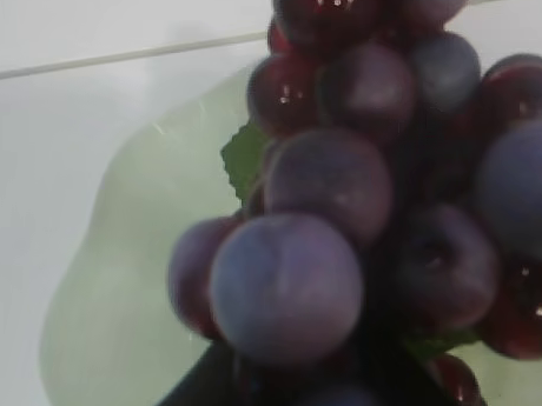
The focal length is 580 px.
The Euclidean distance from the plate at (130, 279) to the point at (529, 331) measures 15cm.
The Euclidean distance from the point at (210, 327) to the point at (200, 51) measures 22cm.
The Euclidean distance from the point at (534, 46) to the point at (284, 265) measures 27cm.
From the lens, the plate at (130, 279) is about 21cm away.
The point at (200, 51) is at a depth of 29cm.
The point at (310, 253) has a depth from the camera of 7cm.
From where the picture was taken, the point at (210, 327) is about 9cm away.
The picture puts the point at (529, 331) at a depth of 10cm.
